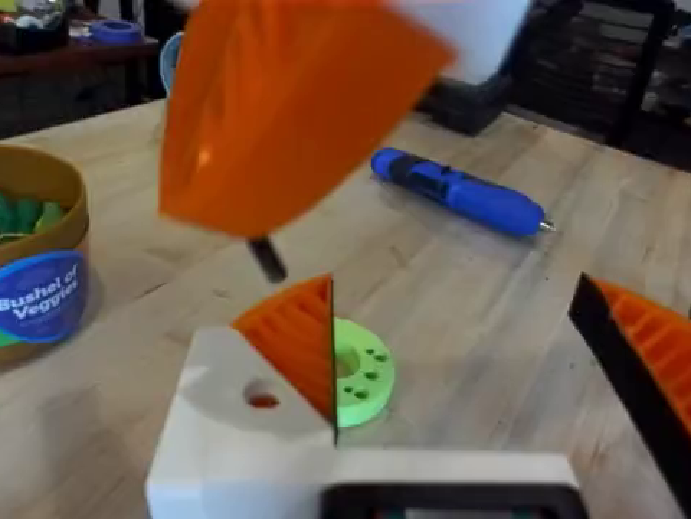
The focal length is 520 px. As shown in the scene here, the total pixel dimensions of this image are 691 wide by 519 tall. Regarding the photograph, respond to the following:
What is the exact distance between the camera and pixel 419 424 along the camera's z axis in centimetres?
34.9

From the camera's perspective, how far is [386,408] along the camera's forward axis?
1.167 feet

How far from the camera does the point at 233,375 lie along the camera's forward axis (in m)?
0.095

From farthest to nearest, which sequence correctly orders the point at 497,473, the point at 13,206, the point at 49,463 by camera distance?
the point at 13,206 → the point at 49,463 → the point at 497,473

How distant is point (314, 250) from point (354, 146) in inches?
16.20

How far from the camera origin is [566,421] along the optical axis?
37.0 centimetres

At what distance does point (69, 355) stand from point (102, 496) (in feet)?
0.364

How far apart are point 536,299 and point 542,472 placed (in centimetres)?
43.0

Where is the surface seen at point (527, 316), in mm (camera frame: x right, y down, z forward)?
(158, 49, 459)

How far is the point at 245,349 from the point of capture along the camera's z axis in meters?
0.104

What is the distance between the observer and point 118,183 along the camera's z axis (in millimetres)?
542

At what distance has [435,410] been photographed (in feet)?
1.187

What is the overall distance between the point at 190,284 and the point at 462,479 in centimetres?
38.0

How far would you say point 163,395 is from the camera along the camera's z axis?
33.5cm

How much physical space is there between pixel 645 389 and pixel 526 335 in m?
0.342

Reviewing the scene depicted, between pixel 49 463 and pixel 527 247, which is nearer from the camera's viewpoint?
pixel 49 463

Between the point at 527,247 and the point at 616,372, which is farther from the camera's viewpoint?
the point at 527,247

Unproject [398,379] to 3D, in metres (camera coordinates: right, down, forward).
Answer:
(0.038, 0.087, 0.379)

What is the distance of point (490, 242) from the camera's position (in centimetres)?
55.5

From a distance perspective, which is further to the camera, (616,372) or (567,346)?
(567,346)

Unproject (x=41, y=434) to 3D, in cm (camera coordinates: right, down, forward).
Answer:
(-17.7, 10.2, 29.9)

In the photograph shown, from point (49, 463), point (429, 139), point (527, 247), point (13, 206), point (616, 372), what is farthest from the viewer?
point (429, 139)

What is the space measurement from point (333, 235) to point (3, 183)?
27.9 centimetres
